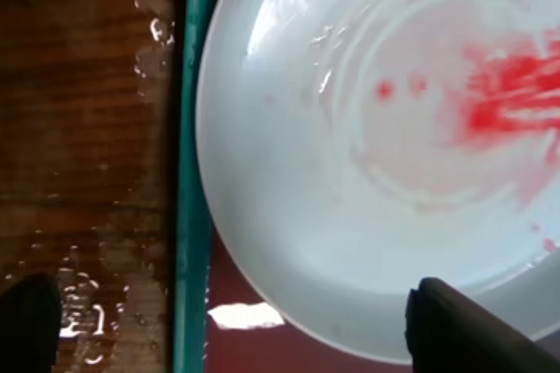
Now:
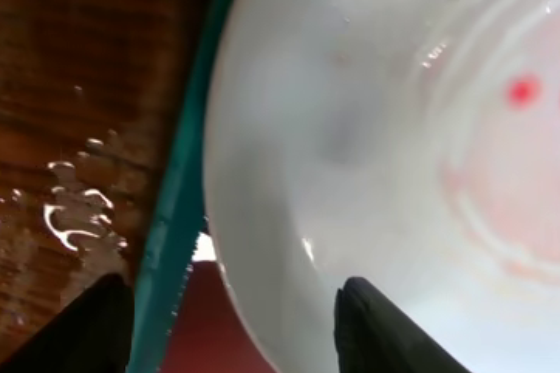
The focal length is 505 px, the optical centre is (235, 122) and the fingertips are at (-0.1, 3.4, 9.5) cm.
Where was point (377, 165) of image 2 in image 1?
[312, 164]
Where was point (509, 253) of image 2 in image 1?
[415, 196]
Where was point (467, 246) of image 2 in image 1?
[388, 201]
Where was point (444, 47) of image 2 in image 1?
[329, 76]
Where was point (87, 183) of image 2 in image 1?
[119, 233]
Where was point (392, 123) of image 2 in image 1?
[317, 131]
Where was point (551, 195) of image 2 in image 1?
[425, 151]
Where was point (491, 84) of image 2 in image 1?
[364, 91]
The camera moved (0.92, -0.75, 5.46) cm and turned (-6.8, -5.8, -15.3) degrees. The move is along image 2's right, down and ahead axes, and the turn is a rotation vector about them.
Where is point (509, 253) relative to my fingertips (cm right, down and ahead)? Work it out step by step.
Same point in image 1: (415, 196)
Lens distortion: small
With the camera's turn undone = (415, 196) rotated by (6.8, 5.8, 15.3) degrees = (452, 191)
Parallax in y = 191 - 253 = -62 px
Pixels from centre = 191 - 122 = 69 px
Depth = (focal length × move down - pixels from centre × move ahead) / parallax = (505 × (-0.75) - 69 × 5.46) / (-62) = (-378.75 - 376.74) / (-62) = -755.49 / (-62) = 12.2 cm
Right of the camera = (x - centre x) × depth / focal length = (509 - 235) × 12.2 / 505 = 6.6 cm
Down from the camera = (y - centre y) × depth / focal length = (253 - 122) × 12.2 / 505 = 3.2 cm
From the fingertips = (right, down, depth) - fingertips = (6.6, 3.2, 12.2) - (-0.1, 3.4, 9.5) = (6.7, -0.2, 2.7) cm
Between the fingers? no
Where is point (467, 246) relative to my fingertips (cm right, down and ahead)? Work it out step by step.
Same point in image 1: (388, 201)
Lens distortion: small
With the camera's turn undone = (388, 201) rotated by (6.8, 5.8, 15.3) degrees = (423, 188)
Parallax in y = 188 - 246 = -58 px
Pixels from centre = 188 - 122 = 66 px
Depth = (focal length × move down - pixels from centre × move ahead) / parallax = (505 × (-0.75) - 66 × 5.46) / (-58) = (-378.75 - 360.36) / (-58) = -739.11 / (-58) = 12.7 cm
Right of the camera = (x - centre x) × depth / focal length = (467 - 235) × 12.7 / 505 = 5.8 cm
Down from the camera = (y - centre y) × depth / focal length = (246 - 122) × 12.7 / 505 = 3.1 cm
From the fingertips = (right, down, depth) - fingertips = (5.8, 3.1, 12.7) - (-0.1, 3.4, 9.5) = (5.9, -0.3, 3.2) cm
Between the fingers? no
